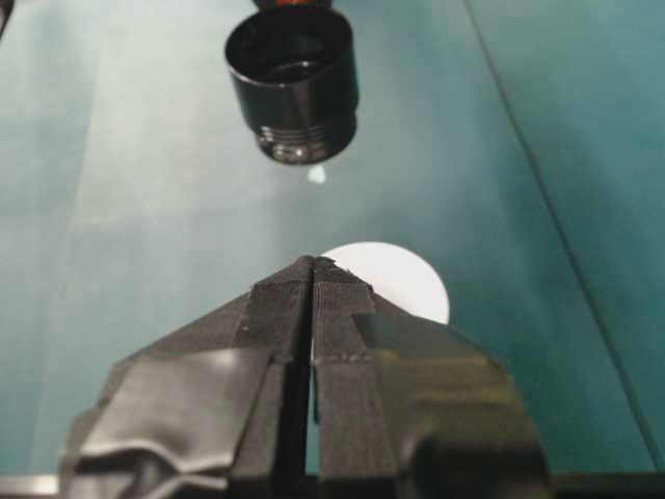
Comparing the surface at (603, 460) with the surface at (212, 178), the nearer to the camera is the surface at (603, 460).
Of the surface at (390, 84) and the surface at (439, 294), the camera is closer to the surface at (439, 294).
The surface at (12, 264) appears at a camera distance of 0.46 metres.
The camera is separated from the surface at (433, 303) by 0.33 metres.
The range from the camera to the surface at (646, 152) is 0.46 metres.
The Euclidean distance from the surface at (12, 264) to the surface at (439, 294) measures 0.32 metres.
